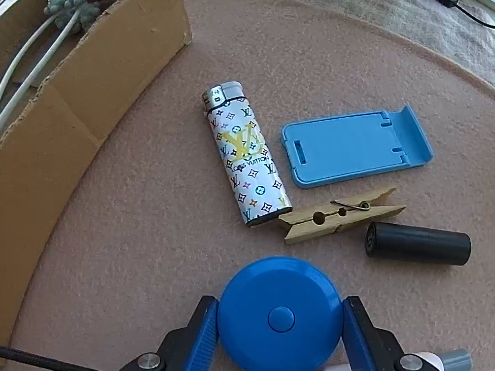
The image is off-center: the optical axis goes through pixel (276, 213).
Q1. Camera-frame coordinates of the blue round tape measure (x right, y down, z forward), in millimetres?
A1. (0, 31, 109)

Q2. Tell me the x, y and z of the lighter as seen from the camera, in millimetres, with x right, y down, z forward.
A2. (-9, -14, 135)

